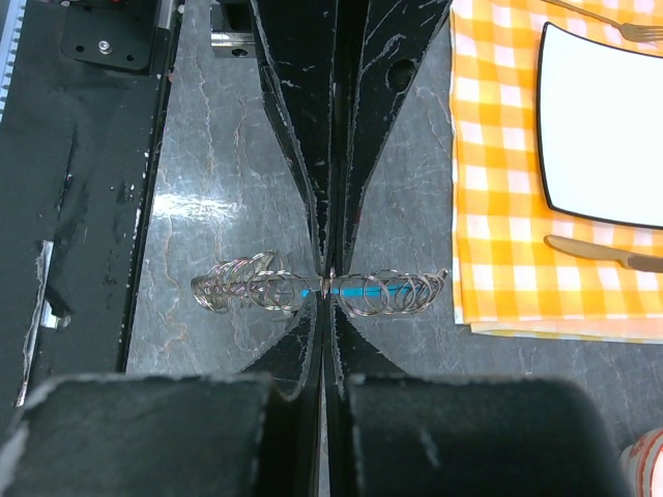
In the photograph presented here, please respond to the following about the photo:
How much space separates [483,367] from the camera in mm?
389

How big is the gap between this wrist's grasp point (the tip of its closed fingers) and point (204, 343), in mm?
223

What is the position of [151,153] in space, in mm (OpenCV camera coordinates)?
(-156, -84, 353)

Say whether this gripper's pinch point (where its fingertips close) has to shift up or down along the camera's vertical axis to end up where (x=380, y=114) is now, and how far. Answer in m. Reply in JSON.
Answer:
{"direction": "up", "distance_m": 0.059}

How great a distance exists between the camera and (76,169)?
33.5 cm

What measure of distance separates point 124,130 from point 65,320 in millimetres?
165

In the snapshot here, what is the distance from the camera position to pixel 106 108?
34.8cm

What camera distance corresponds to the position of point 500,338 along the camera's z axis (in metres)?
0.399

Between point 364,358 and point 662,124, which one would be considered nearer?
point 364,358

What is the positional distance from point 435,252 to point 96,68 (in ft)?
1.150

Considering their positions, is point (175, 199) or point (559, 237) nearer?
point (175, 199)

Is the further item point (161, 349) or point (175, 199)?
point (175, 199)

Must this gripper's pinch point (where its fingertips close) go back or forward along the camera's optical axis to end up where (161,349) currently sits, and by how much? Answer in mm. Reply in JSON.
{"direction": "forward", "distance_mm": 182}

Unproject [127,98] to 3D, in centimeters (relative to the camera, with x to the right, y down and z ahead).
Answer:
(-17.8, -13.3, 35.4)

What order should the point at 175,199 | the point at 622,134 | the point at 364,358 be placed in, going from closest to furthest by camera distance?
1. the point at 364,358
2. the point at 175,199
3. the point at 622,134

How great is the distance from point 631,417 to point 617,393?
0.091 ft

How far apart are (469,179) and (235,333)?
10.78 inches

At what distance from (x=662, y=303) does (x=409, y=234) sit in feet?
0.992

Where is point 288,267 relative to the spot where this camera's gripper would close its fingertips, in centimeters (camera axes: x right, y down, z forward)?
(-3.5, -0.4, 21.5)

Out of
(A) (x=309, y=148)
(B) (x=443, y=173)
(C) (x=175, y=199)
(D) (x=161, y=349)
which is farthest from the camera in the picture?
(B) (x=443, y=173)

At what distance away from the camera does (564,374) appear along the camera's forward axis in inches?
16.04

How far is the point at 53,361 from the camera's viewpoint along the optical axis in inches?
12.19

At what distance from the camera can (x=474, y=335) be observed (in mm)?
393

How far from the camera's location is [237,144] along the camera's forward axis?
372 millimetres

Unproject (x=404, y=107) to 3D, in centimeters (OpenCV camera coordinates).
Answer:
(7.7, -14.7, 41.6)

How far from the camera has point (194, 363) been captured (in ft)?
1.096

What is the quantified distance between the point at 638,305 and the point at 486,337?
0.612 ft
